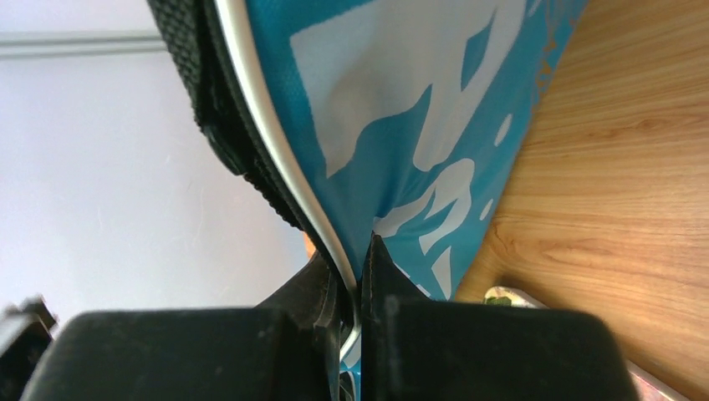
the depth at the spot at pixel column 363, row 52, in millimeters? 76 mm
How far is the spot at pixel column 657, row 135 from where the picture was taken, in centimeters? 18.8 cm
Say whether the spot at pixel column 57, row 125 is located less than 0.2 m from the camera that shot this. no
